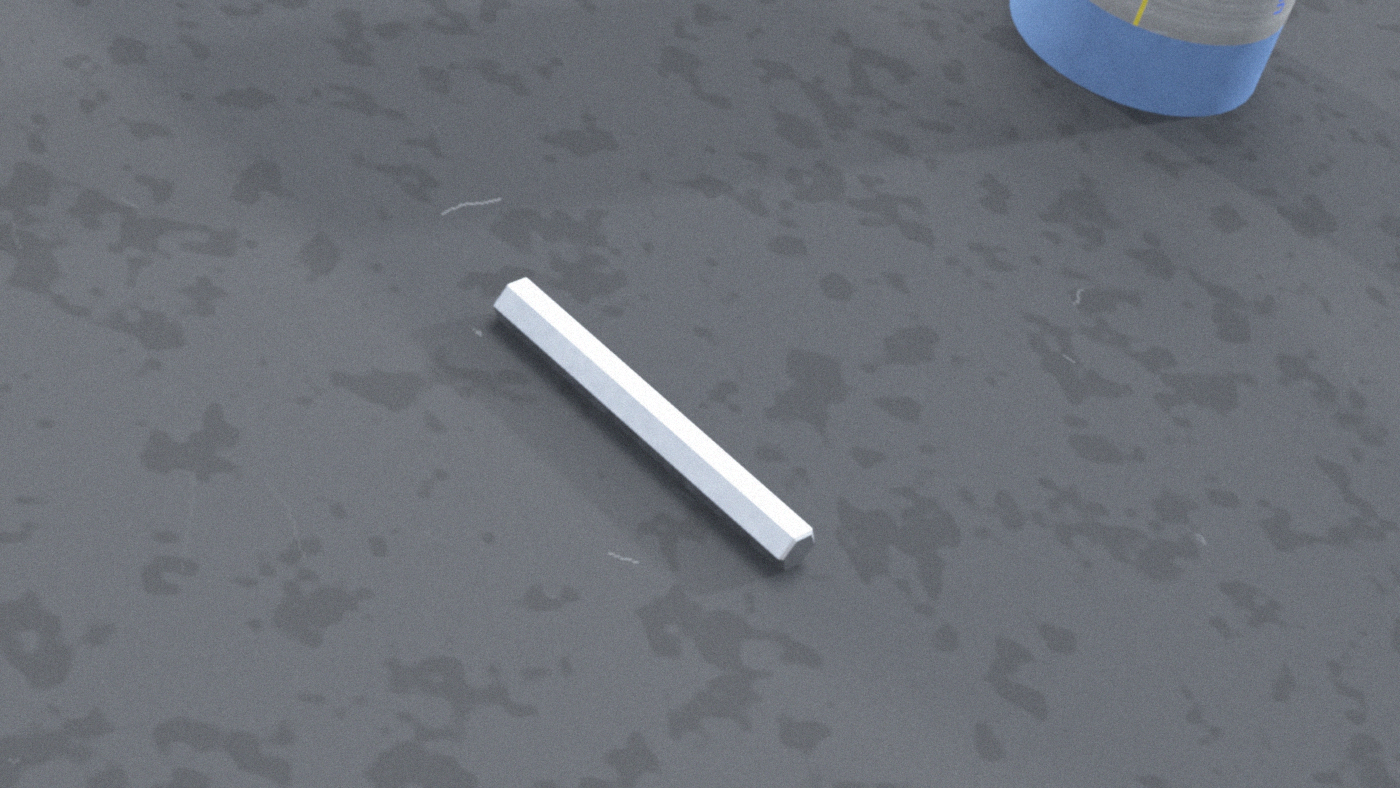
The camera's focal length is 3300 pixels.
<question>How far is the point at column 507, row 296 from where the picture was taken (mm)? No need to be exact. Number only.</question>
<answer>465</answer>
<question>How far is the point at column 108, row 705 from where the picture was taken (mm)? No need to be exact. Number only.</question>
<answer>393</answer>
<question>What's the length of the vector from the point at column 1252, row 324 to the point at column 108, row 705 (mm)? No need to be exact. Number only.</question>
<answer>208</answer>
<question>What's the length of the vector from the point at column 1023, row 382 to the point at column 507, row 296 (mm)? No need to be exact. Number only.</question>
<answer>81</answer>
